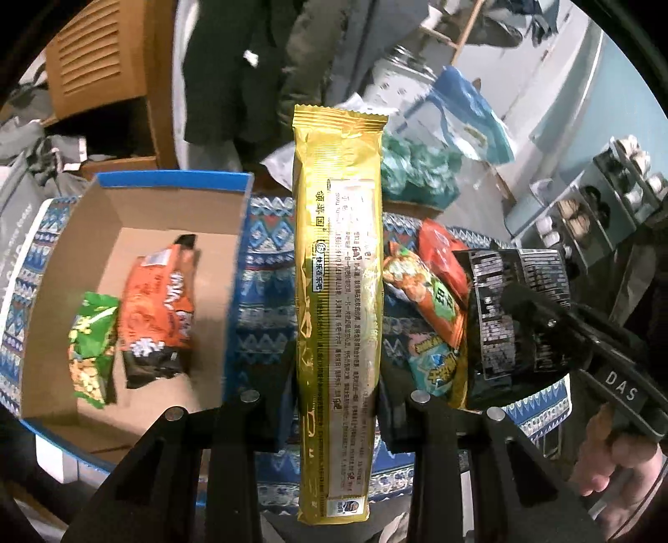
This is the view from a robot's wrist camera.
Of the point at (536,235) and the point at (163,347), the lower depth value goes to the point at (163,347).
Of the point at (418,329) and the point at (503,256), the lower depth value goes to the point at (503,256).
Of the point at (202,236) and the point at (314,140), the lower depth value goes to the point at (314,140).
Along the camera's viewing axis, the point at (254,320) is 289 mm out.
In the real scene, the point at (418,329) and the point at (163,347) are separated by 315 mm, point to point.
The Euclidean distance from the point at (314,140) to the point at (202,236) measures 286 mm.
